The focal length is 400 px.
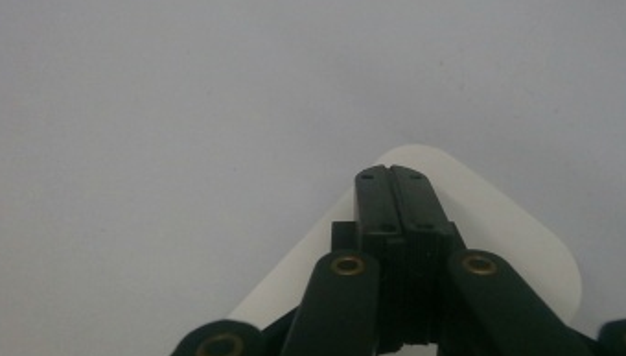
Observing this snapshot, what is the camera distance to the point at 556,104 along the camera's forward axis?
0.512 feet

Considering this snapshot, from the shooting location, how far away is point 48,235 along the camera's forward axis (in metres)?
0.151

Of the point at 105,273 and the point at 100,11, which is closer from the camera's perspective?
the point at 105,273

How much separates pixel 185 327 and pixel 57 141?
91mm

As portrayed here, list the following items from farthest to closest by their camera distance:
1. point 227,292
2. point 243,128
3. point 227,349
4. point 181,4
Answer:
point 181,4
point 243,128
point 227,292
point 227,349

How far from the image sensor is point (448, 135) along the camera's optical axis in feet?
0.507

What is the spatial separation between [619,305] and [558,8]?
130 mm

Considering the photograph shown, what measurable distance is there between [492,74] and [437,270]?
0.402 ft

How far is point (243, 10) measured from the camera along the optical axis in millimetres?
184

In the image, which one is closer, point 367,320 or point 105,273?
point 367,320

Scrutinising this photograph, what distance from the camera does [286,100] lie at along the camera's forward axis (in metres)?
0.165

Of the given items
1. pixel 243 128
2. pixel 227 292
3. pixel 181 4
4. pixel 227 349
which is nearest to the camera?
pixel 227 349

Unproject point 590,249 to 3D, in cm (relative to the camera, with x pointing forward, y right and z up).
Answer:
(13.4, 9.8, -2.6)

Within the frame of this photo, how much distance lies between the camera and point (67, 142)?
164 mm

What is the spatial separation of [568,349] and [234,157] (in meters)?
0.129

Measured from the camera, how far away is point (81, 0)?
0.192m

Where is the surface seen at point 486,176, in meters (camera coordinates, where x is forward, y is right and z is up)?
(0.147, 0.066, 0.001)

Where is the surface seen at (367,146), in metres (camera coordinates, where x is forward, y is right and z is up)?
(0.155, 0.021, 0.012)

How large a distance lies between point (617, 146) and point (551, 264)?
80mm

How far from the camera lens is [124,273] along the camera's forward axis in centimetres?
14.3

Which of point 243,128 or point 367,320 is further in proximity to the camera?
point 243,128

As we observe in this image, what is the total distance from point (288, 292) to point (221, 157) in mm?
72

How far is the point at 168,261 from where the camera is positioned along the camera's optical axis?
0.473 ft
